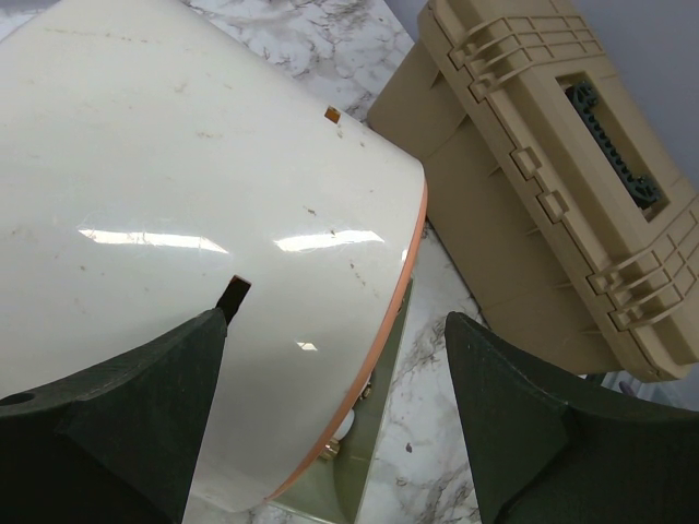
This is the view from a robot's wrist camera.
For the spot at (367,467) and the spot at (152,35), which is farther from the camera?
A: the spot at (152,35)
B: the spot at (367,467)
B
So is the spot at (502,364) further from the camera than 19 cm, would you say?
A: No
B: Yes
A
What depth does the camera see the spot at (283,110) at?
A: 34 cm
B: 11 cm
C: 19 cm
C
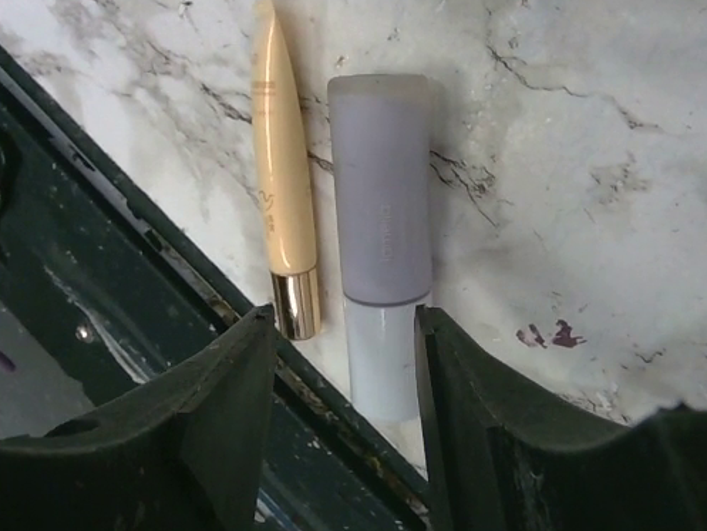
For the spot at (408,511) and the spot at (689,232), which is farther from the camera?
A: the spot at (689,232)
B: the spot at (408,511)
B
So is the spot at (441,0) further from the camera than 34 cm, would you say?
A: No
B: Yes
A
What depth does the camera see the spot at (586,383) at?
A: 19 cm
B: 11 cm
A
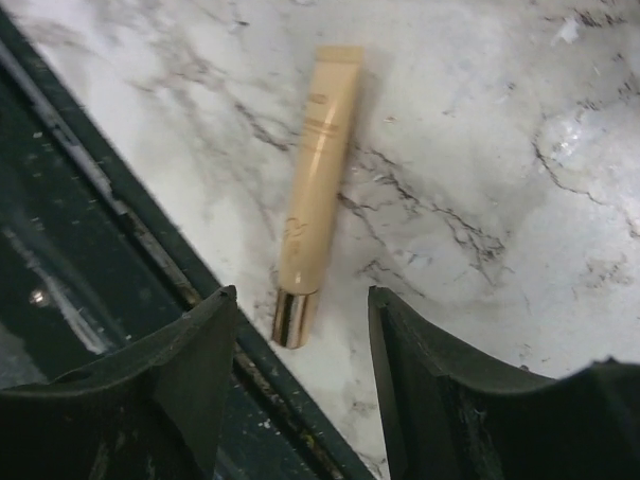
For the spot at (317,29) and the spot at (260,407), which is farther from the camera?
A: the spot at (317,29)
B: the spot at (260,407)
B
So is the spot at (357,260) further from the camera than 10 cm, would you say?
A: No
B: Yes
B
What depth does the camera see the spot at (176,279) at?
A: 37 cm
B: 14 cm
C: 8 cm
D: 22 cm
D
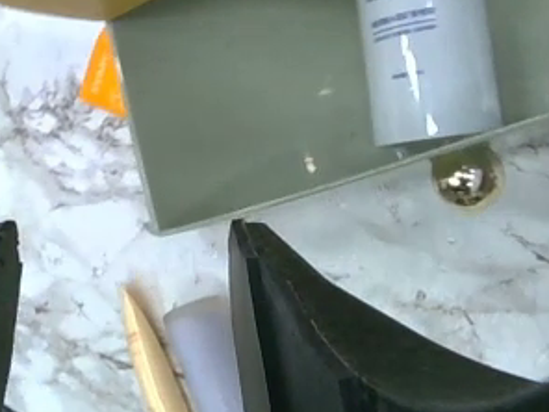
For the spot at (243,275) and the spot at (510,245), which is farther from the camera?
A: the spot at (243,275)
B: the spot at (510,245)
B
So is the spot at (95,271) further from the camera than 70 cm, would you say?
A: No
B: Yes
A
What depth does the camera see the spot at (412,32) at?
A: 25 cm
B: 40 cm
A
